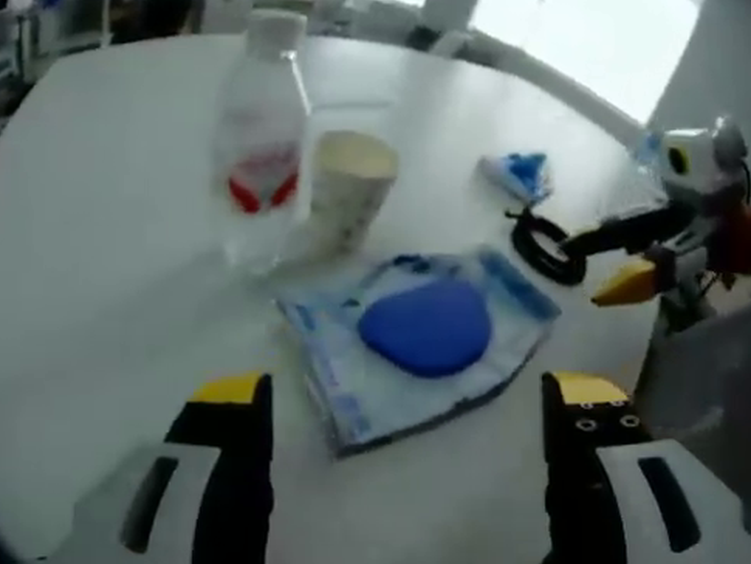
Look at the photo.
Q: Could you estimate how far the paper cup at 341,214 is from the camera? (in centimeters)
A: 24.3 cm
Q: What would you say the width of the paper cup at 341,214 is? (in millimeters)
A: 53 mm
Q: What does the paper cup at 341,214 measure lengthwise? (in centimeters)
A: 10.0 cm
